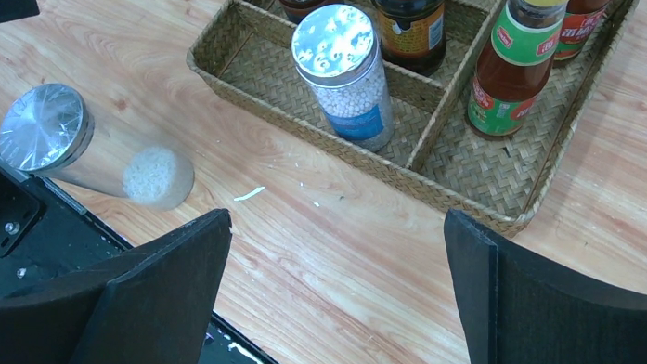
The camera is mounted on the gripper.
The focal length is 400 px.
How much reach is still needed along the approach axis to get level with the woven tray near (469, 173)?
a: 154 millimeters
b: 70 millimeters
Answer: a
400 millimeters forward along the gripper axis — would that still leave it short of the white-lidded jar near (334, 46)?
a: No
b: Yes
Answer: a
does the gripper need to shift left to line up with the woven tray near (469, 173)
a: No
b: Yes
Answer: a
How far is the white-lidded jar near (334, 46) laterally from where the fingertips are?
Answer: Left 6 millimeters
